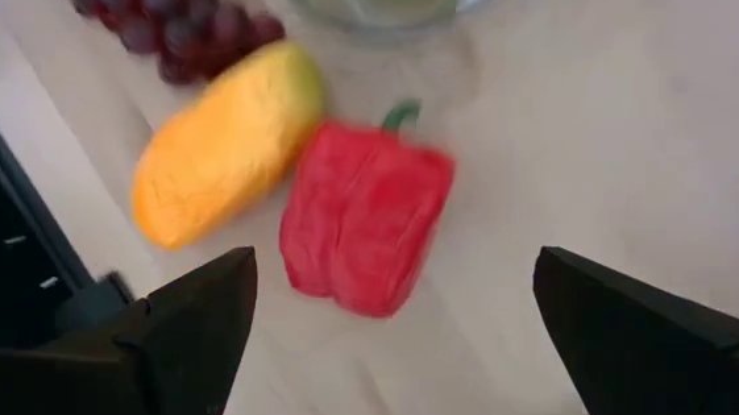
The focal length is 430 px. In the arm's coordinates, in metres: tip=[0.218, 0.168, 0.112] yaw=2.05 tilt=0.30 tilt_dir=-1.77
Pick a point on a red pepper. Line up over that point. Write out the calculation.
Red pepper: at (372, 181)
Going straight down, the gripper lands at: (419, 207)
Error right in the picture ≈ -0.020 m
Error up in the picture ≈ 0.010 m
Picture right, in the arm's axes = (cos(yaw), sin(yaw)) = (cos(2.05), sin(2.05)) = (-0.461, 0.887)
Picture up, in the arm's axes = (-sin(yaw), cos(yaw)) = (-0.887, -0.461)
Move = error right × picture right + error up × picture up = -0.020 × (-0.461, 0.887) + 0.010 × (-0.887, -0.461) = (0.000, -0.022) m
New position = tip + move = (0.218, 0.168) + (0.000, -0.022) = (0.218, 0.146) m
Distance to move = √(0.000² + (-0.022)²) = 0.022 m
Lined up to begin with (within 0.02 m)? 0.022 ≥ 0.02, so no
